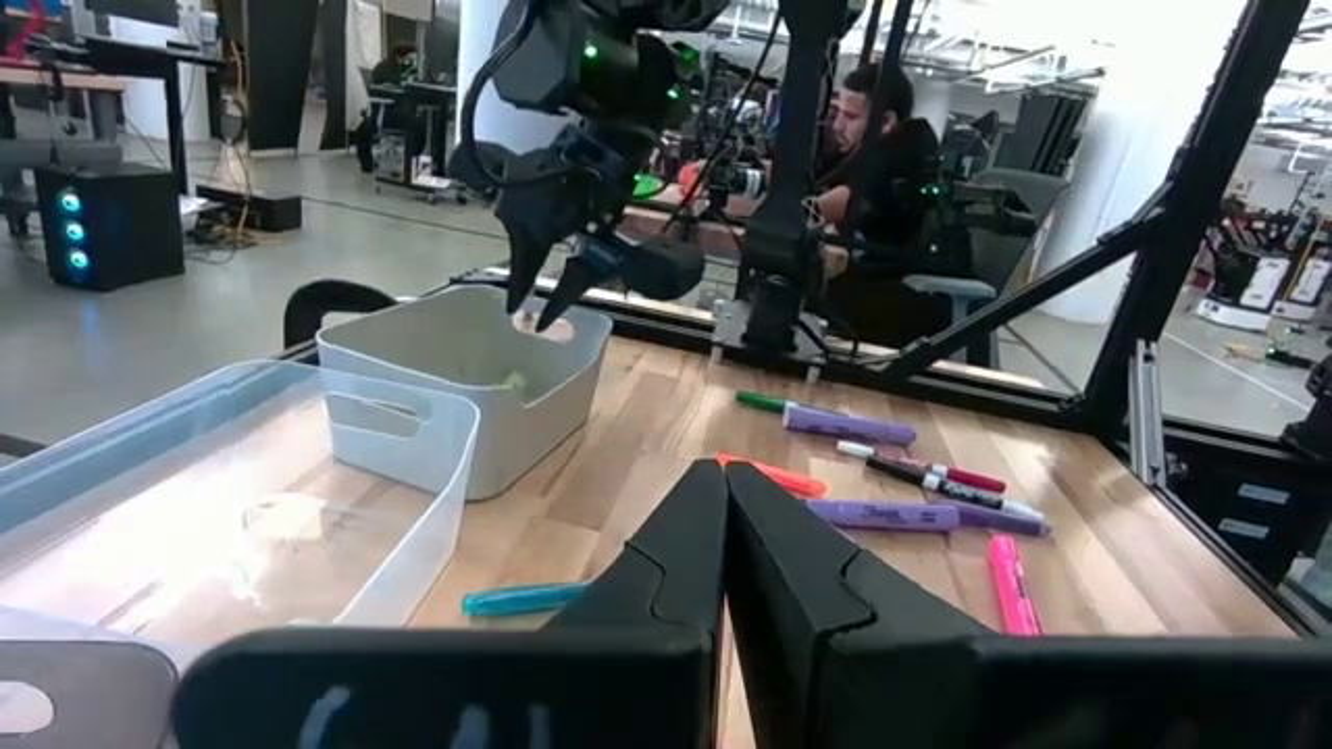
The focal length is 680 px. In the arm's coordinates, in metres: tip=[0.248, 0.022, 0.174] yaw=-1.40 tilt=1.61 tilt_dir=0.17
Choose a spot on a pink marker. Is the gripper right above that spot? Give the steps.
Pink marker: at (1006, 562)
Spot straight below the gripper: below the picture
Error right in the picture ≈ 0.229 m
Error up in the picture ≈ 0.270 m
Picture right, in the arm's axes = (cos(yaw), sin(yaw)) = (cos(-1.40), sin(-1.40)) = (0.170, -0.985)
Picture up, in the arm's axes = (-sin(yaw), cos(yaw)) = (0.985, 0.170)
Move = error right * picture right + error up * picture up = 0.229 * (0.170, -0.985) + 0.270 * (0.985, 0.170) = (0.305, -0.180) m
Goal = tip + move = (0.248, 0.022) + (0.305, -0.180) = (0.553, -0.158) m
Length of the move = sqrt(0.305^2 + (-0.180)^2) = 0.354 m
Lined up (within 0.02 m)? 0.354 >= 0.02, so no
